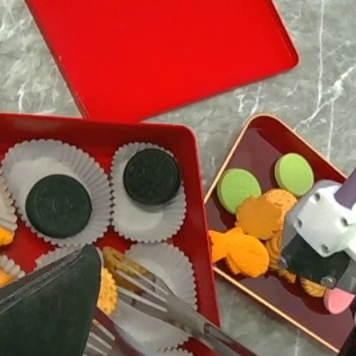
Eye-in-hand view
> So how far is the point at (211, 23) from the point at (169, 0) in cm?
4.5 cm
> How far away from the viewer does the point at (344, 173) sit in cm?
55.2 cm
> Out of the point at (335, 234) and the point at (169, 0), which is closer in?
the point at (335, 234)
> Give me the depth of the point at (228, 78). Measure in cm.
51.6 cm
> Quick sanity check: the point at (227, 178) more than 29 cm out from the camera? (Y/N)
Y
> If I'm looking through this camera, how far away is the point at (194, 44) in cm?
50.9 cm
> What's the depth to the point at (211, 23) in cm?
52.5 cm
